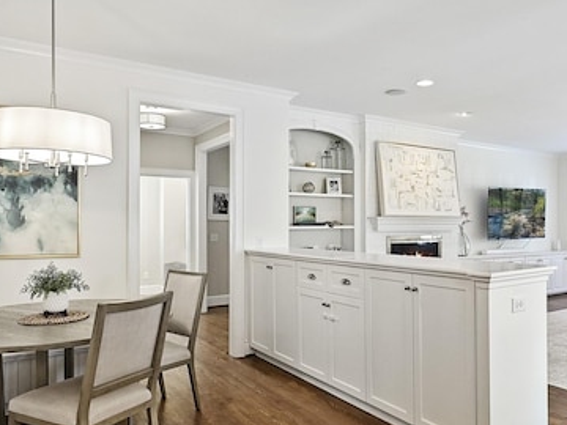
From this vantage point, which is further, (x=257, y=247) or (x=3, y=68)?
(x=257, y=247)

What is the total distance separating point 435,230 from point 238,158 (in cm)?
334

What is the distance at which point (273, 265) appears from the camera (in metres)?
4.19

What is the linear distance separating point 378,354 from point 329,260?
2.58 feet

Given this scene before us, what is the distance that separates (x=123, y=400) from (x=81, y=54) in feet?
8.79

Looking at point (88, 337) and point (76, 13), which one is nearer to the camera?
point (88, 337)

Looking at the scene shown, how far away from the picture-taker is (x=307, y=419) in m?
3.05

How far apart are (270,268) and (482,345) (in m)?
2.27

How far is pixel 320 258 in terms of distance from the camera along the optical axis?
3559 millimetres

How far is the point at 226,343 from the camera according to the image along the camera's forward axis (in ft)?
16.6

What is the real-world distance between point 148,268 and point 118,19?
579cm

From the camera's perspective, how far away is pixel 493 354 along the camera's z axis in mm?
2223

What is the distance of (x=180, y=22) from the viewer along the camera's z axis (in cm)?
324

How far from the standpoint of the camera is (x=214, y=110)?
441 centimetres

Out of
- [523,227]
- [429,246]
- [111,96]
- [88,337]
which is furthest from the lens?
[523,227]

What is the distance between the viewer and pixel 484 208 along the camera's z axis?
781 cm

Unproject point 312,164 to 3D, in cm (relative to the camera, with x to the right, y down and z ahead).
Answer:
(37, -57, 577)

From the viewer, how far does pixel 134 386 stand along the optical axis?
2.47m

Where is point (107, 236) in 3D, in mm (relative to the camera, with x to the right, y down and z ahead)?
(-1368, 203, 3849)

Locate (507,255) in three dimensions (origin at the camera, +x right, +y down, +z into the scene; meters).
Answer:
(3.64, 0.71, 7.44)

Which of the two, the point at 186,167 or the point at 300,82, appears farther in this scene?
the point at 186,167

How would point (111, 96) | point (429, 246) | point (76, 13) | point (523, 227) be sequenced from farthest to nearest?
1. point (523, 227)
2. point (429, 246)
3. point (111, 96)
4. point (76, 13)

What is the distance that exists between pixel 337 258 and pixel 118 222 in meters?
1.78
